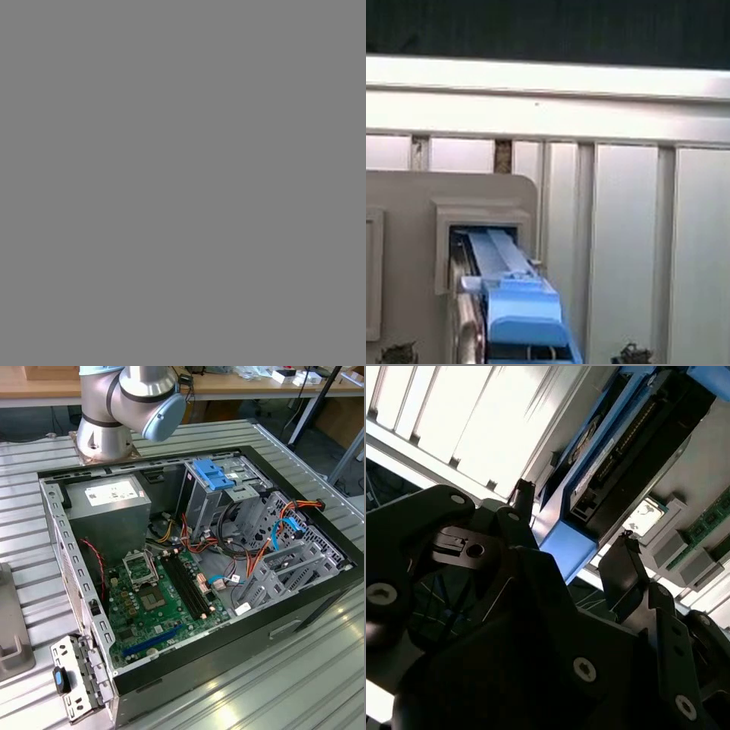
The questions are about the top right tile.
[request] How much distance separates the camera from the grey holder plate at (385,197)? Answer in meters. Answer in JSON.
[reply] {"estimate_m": 0.275}
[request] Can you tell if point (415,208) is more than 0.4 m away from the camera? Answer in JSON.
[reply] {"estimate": false}
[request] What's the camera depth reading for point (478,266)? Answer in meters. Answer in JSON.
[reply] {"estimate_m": 0.193}
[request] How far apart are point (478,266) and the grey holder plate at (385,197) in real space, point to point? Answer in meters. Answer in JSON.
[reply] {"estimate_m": 0.100}
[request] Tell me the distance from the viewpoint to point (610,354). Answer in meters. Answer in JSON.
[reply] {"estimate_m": 0.306}
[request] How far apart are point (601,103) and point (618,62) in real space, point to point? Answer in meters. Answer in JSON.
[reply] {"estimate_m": 0.864}
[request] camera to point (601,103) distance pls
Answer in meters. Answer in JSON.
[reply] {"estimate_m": 0.299}
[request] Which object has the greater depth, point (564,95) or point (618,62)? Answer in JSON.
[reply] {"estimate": "point (618,62)"}
